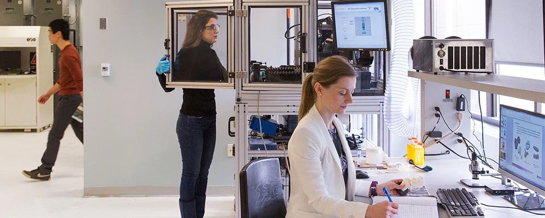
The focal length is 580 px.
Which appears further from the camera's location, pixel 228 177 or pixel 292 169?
pixel 228 177

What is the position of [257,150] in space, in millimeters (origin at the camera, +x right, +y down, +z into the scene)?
(-91, 250, 3543)

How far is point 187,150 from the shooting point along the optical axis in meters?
3.52

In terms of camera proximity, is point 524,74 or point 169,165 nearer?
point 524,74

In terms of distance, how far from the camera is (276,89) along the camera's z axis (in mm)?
3420

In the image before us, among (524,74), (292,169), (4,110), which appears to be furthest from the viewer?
(4,110)

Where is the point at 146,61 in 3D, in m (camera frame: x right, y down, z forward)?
(-1.00, -0.38, 4.60)

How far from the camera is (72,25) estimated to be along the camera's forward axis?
30.4 feet

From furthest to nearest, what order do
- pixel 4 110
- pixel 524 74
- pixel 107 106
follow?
pixel 4 110 > pixel 107 106 > pixel 524 74

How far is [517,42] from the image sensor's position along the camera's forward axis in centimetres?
315

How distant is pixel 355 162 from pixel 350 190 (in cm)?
71

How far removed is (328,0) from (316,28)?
32 centimetres

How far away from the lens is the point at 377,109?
354cm

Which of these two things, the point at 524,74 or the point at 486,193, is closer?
the point at 486,193

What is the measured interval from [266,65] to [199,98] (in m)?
0.50

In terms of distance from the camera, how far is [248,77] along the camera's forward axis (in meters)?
3.43

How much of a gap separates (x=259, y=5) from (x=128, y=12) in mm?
1608

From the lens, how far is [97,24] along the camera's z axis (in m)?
4.56

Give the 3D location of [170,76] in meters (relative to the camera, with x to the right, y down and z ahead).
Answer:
(-0.61, -0.20, 3.53)

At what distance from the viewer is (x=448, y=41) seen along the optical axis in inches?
107

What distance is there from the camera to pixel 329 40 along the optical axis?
3594mm

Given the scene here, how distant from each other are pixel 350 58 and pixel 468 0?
873mm

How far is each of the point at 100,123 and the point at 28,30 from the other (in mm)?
3966
